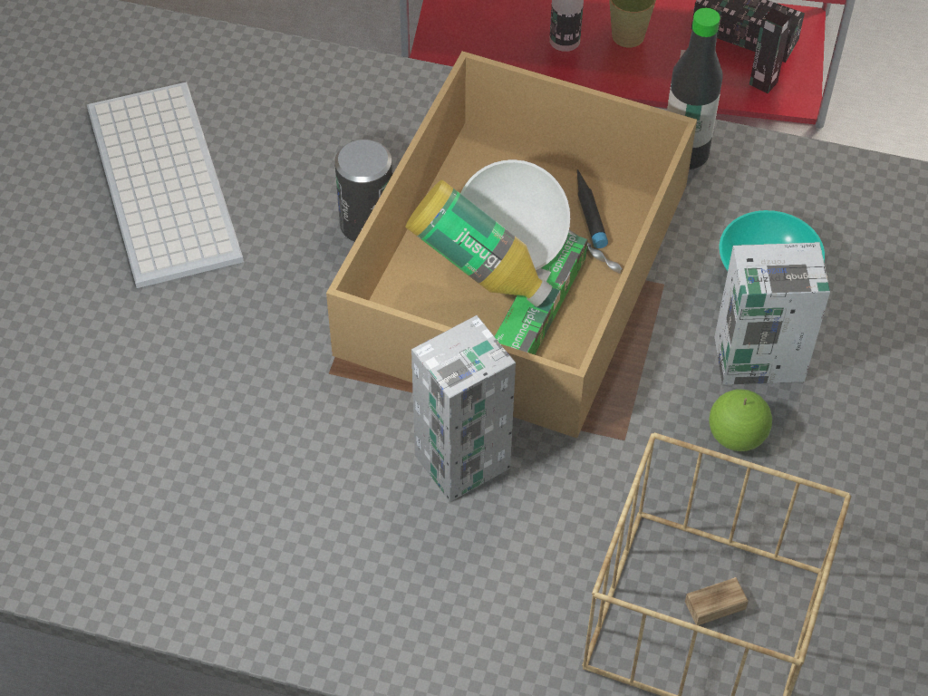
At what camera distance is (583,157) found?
2215 millimetres

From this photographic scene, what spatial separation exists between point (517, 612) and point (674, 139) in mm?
626

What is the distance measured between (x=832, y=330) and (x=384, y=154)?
1.841 ft

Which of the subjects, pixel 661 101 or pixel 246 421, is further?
pixel 661 101

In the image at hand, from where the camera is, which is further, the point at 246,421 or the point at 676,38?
the point at 676,38

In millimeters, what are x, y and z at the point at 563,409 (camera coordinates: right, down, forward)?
(109, 67, 1944)

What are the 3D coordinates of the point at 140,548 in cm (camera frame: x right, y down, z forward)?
(-34.6, 21.5, 189.5)

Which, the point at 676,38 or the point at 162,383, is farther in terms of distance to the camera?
the point at 676,38

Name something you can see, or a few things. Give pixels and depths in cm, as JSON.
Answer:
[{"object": "bottle", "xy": [699, 82], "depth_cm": 209.1}, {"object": "bowl", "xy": [523, 205], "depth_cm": 209.0}]

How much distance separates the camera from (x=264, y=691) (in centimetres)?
270.2

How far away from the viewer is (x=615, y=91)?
3413 mm

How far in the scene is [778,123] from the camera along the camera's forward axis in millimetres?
3386

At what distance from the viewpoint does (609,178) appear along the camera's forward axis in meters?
2.197

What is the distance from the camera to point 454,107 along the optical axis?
7.146 feet

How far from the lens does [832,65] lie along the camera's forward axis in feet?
10.648

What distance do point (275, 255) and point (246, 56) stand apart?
0.336m

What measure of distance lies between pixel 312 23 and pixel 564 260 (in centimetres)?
161.6

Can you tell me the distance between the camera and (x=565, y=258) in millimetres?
2076
